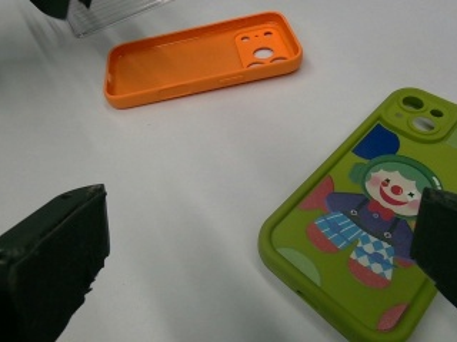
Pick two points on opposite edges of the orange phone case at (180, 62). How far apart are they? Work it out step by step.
Real span: about 15.7 cm
Edges: (104, 79), (297, 38)
Apparent span = sqrt((297 - 104)^2 + (79 - 38)^2) = 197 px
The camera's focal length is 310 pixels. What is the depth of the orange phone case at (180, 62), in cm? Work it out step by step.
Depth = focal length * real span / apparent span = 310 * 15.7 / 197 = 24.7 cm
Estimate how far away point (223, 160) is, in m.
0.195
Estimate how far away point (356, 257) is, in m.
0.141
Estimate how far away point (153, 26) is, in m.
0.302
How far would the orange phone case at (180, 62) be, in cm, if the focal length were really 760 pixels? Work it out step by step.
Depth = focal length * real span / apparent span = 760 * 15.7 / 197 = 60.6 cm
